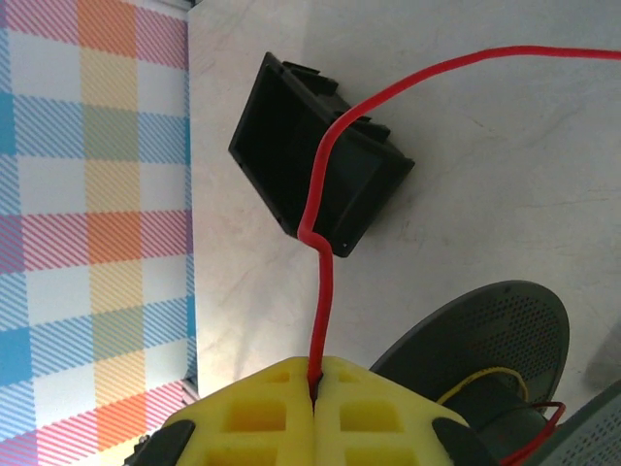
**Question:** Camera distance of the spot at pixel x=21, y=269? Use a full sentence.
**Answer:** Judging by eye, the spot at pixel x=21, y=269 is 0.578 m from the camera.

**Question:** The spot at pixel x=148, y=260 is how far from the camera? Use a full sentence.
**Answer:** Seen from the camera, the spot at pixel x=148, y=260 lies at a depth of 0.708 m.

**Question:** Work out whether the spot at pixel x=114, y=194 or the spot at pixel x=192, y=356 is the more distant one. Use a full sentence.
**Answer:** Of the spot at pixel x=114, y=194 and the spot at pixel x=192, y=356, the one with the larger depth is the spot at pixel x=192, y=356.

**Question:** Measure the spot at pixel x=114, y=194 to the spot at pixel x=222, y=332, straight line. Use a full sentence.
**Answer:** The distance separating the spot at pixel x=114, y=194 and the spot at pixel x=222, y=332 is roughly 0.301 m.

**Question:** What is the depth value of the spot at pixel x=214, y=173? Use a full sentence.
**Answer:** The spot at pixel x=214, y=173 has a depth from the camera of 0.626 m.

**Question:** How far is the spot at pixel x=222, y=332 from where the picture was taken? Use a full sentence.
**Answer:** Looking through the camera, the spot at pixel x=222, y=332 is about 0.644 m away.

**Question:** Depth estimate for the spot at pixel x=92, y=276, please. Use a full sentence.
**Answer:** From where the picture was taken, the spot at pixel x=92, y=276 is about 0.645 m away.

**Question:** Between the spot at pixel x=192, y=356 and the spot at pixel x=21, y=269, what's the distance? Use a full sentence.
**Answer:** The spot at pixel x=192, y=356 and the spot at pixel x=21, y=269 are 0.356 m apart.

